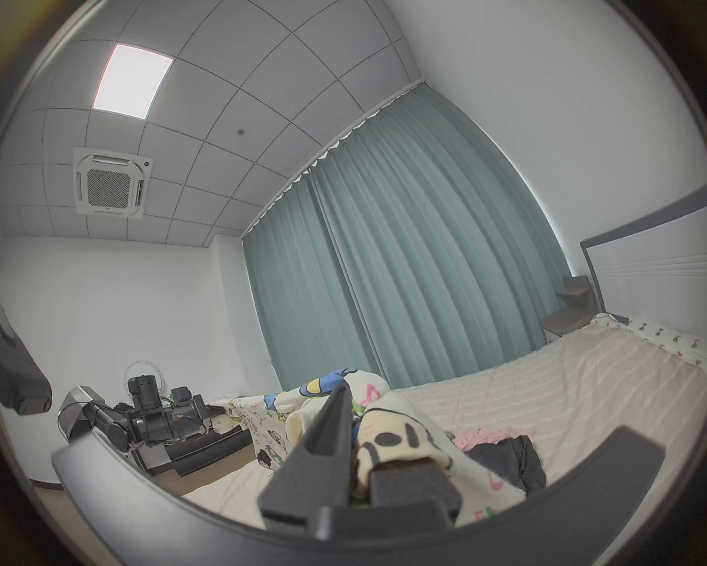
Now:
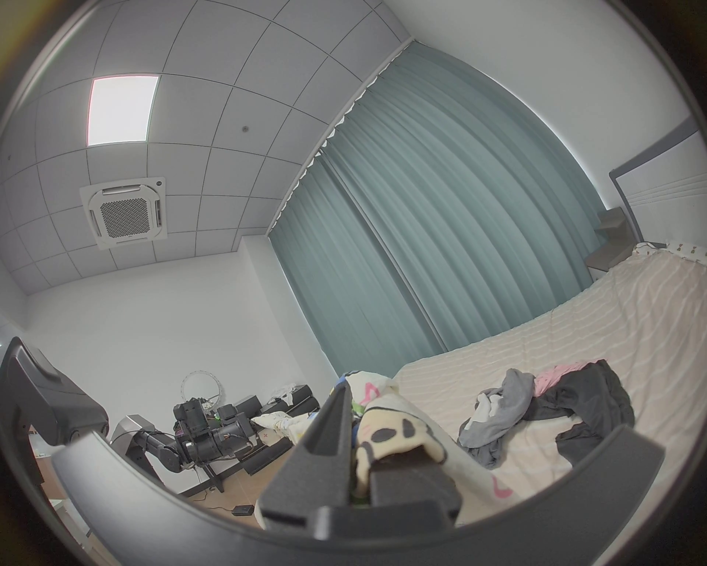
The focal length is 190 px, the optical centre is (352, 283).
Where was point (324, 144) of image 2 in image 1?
[314, 163]
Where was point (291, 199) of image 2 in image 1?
[271, 210]
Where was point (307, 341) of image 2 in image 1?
[258, 353]
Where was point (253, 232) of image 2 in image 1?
[227, 233]
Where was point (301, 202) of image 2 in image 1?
[280, 215]
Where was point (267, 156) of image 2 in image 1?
[256, 162]
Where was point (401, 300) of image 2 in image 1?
[354, 331]
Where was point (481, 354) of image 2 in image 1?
[417, 399]
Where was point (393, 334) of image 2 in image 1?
[341, 363]
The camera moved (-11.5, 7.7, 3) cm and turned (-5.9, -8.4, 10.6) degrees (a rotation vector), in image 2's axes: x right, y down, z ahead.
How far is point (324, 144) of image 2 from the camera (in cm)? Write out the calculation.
In image 1: (314, 163)
Lens distortion: too large to triangulate
Estimated depth ≈ 196.0 cm
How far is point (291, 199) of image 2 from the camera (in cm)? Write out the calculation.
In image 1: (271, 210)
Lens distortion: too large to triangulate
Estimated depth ≈ 250.0 cm
